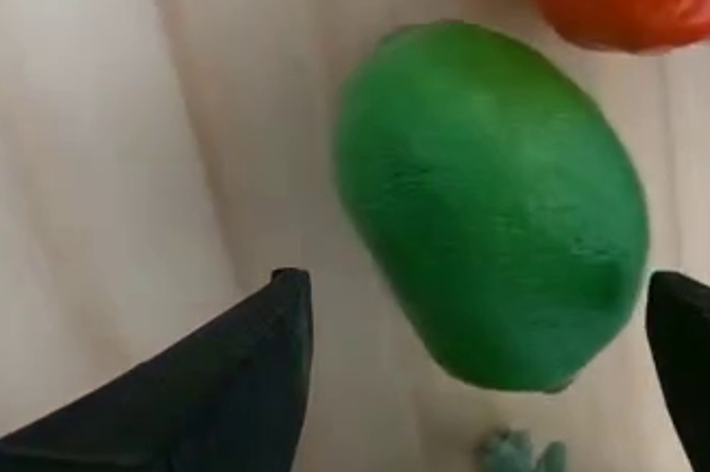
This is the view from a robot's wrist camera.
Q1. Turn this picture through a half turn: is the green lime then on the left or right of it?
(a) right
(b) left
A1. (b)

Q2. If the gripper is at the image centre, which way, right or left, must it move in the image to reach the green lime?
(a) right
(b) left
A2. (a)

